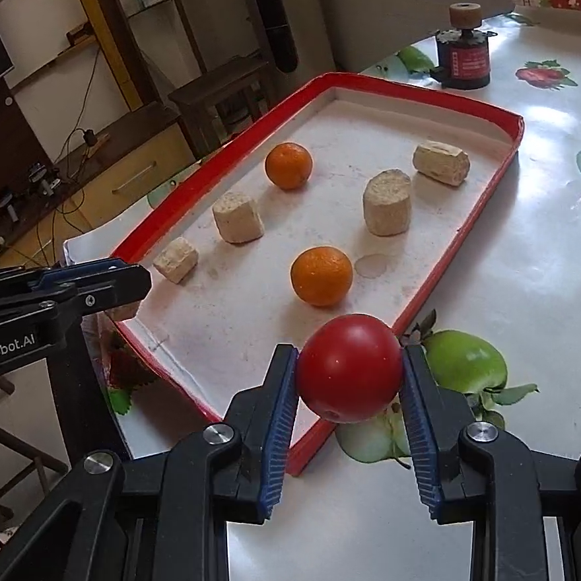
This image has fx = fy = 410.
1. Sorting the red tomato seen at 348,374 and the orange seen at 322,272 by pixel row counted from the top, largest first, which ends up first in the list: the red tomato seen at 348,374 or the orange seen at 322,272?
the red tomato
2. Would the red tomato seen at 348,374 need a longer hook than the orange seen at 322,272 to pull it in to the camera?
no
